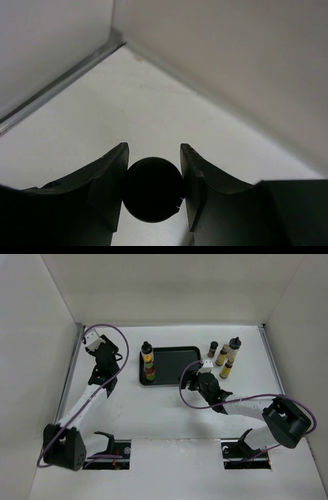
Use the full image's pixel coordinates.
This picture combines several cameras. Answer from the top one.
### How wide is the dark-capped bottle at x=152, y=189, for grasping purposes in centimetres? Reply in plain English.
Probably around 3.8cm.

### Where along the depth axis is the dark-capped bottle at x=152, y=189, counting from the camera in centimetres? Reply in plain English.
Estimated at 11.9cm.

